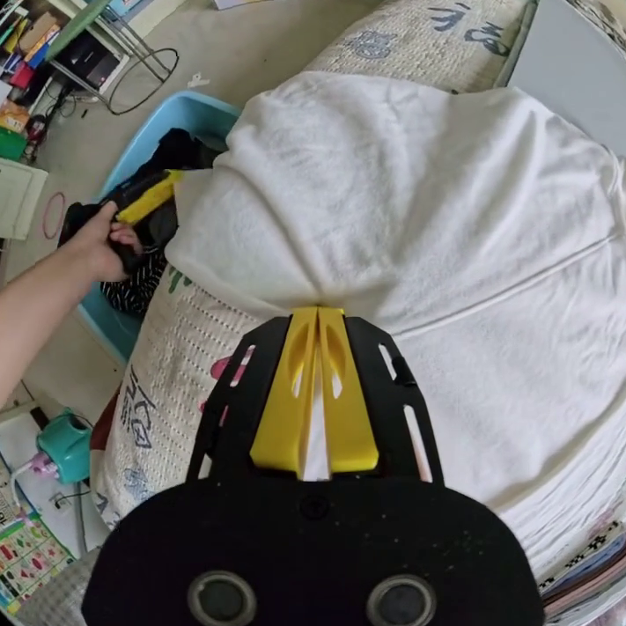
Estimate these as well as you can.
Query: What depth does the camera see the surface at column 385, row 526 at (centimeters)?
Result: 3.9 centimeters
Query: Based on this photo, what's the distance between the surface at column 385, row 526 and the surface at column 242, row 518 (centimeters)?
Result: 3.0 centimeters
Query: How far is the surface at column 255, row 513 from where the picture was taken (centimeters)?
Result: 4.2 centimeters
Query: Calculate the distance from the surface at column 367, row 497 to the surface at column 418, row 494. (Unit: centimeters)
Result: 1.2 centimeters
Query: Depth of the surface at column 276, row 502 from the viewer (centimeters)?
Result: 4.5 centimeters
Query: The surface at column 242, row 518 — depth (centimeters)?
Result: 4.1 centimeters
